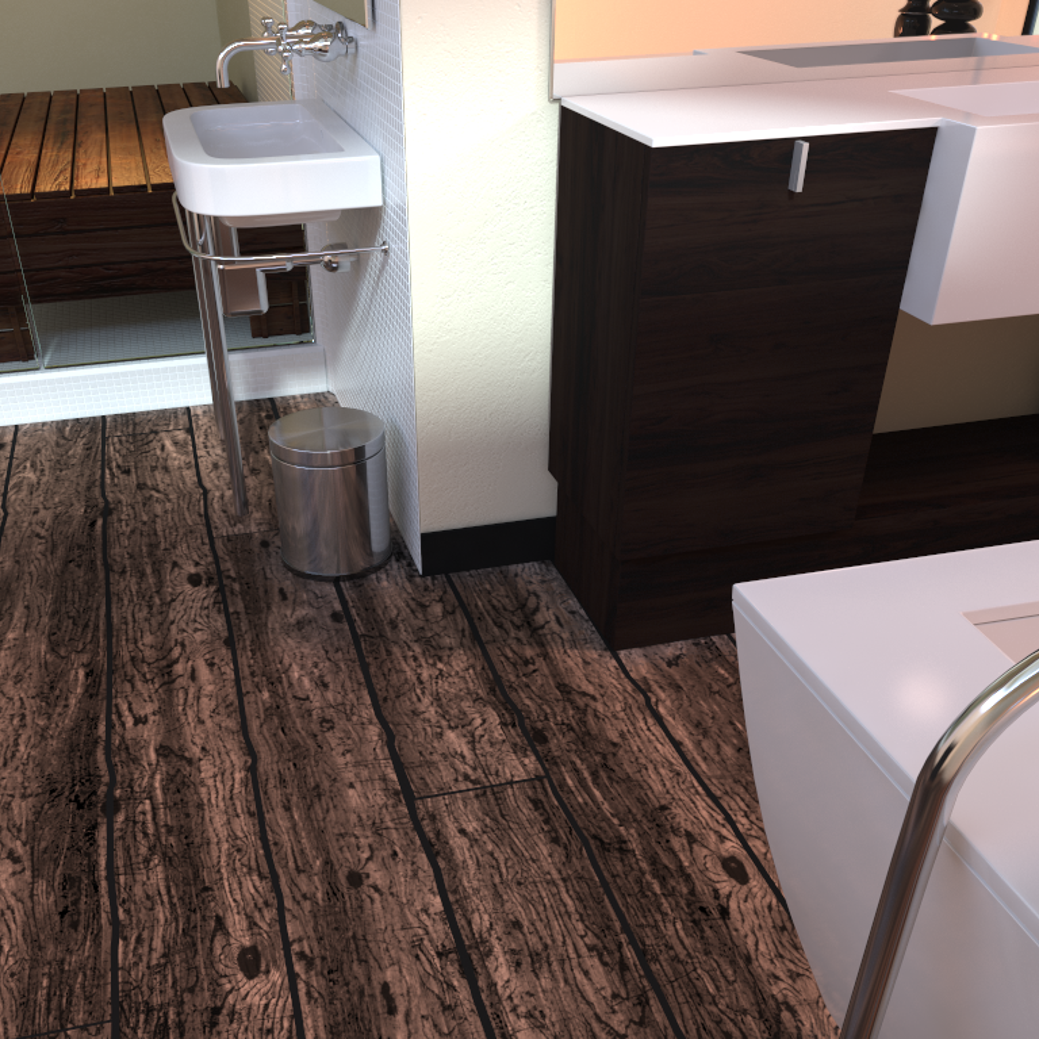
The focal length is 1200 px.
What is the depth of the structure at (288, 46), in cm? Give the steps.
Endpoints: (215, 66), (355, 38)
Physical size: about 25.4 cm
Size in pixels = sqrt((355 - 215)^2 + (66 - 38)^2) = 143 px
Depth = focal length * physical size / size in pixels = 1200 * 25.4 / 143 = 213.1 cm
